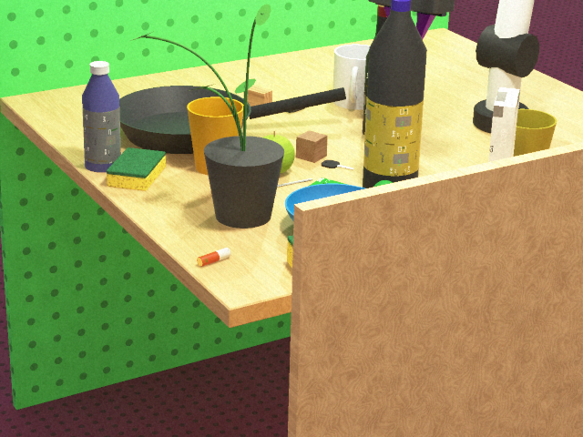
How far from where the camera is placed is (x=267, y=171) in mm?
1997

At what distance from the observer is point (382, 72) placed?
2068mm

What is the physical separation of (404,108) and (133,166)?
17.32 inches

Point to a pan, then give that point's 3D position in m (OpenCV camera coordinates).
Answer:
[173,116], at (-0.211, -0.183, 2.445)

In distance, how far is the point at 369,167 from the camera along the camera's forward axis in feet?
7.041

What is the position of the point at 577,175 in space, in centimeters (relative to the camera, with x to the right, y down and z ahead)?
(36.8, -5.6, 176.6)

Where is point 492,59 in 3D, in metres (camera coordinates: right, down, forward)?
(0.349, -0.276, 2.377)

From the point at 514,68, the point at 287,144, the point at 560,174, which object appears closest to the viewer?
the point at 560,174

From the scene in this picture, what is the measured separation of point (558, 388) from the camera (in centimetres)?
191.1

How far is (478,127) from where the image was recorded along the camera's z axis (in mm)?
2428

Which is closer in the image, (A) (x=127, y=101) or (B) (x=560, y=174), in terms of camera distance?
(B) (x=560, y=174)

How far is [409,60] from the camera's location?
80.87 inches

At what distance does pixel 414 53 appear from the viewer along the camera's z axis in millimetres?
2056

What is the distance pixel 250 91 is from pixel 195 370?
0.738 meters

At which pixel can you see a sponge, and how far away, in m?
[136, 168], 2.162 m

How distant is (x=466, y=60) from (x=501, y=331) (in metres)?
1.087

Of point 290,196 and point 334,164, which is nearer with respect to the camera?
point 290,196

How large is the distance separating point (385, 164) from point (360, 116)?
36.9 cm

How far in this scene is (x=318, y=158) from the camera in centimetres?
228.2
